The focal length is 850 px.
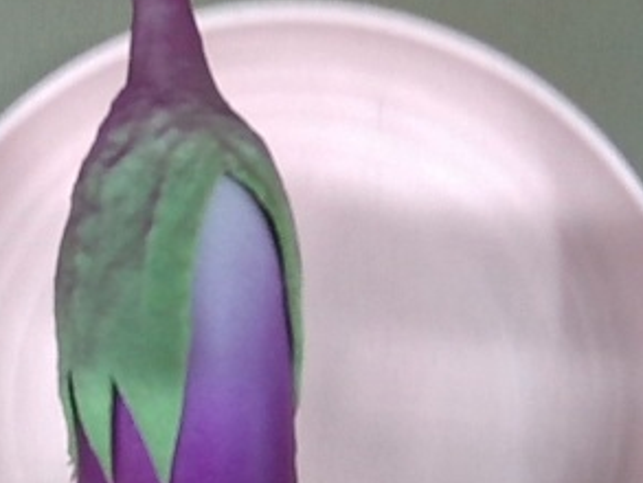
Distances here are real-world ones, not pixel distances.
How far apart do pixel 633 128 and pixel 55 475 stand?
0.172m

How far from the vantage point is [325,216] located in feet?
0.698

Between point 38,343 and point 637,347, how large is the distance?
147mm

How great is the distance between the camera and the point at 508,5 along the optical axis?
22.4cm

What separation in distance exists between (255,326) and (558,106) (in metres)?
0.117

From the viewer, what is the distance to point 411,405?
21.6 cm

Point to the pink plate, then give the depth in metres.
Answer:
[503, 427], 0.217 metres

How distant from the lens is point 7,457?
0.206 m

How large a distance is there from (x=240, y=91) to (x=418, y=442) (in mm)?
98

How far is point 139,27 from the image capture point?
126mm

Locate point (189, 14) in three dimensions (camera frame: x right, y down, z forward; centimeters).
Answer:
(-2.0, -3.3, 12.8)

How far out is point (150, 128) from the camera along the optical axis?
4.23 inches

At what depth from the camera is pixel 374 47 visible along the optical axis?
200 millimetres

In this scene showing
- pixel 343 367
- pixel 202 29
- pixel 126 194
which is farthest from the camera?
pixel 343 367

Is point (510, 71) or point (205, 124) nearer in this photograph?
point (205, 124)

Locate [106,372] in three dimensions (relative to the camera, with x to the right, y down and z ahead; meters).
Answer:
(-0.027, 0.016, 0.103)

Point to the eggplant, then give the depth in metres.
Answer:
[187, 385], 0.105 metres

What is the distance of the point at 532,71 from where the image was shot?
0.225 m

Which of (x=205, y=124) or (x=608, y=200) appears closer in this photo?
(x=205, y=124)
